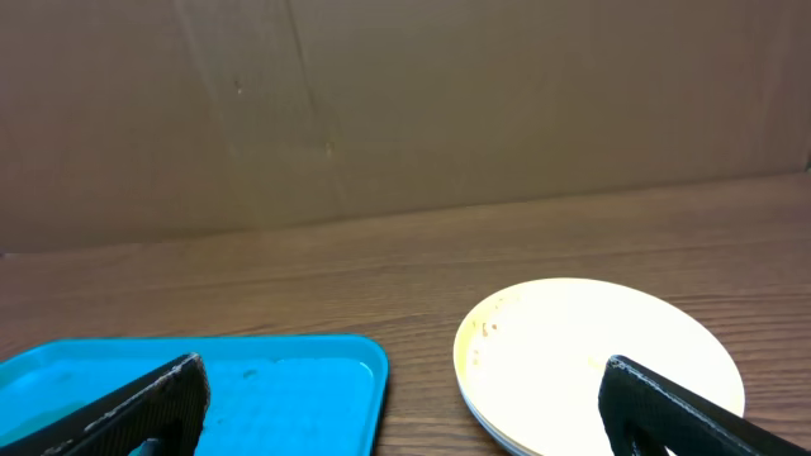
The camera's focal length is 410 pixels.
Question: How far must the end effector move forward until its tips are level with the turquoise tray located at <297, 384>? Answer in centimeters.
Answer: 18.8 cm

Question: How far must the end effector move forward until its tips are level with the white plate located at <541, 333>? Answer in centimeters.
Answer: 20.3 cm

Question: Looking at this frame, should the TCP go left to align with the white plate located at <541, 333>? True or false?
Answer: False

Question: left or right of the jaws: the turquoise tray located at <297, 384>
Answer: Left

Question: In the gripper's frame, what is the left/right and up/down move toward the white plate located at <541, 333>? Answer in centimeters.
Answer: Right 11.5 cm; down 15.3 cm

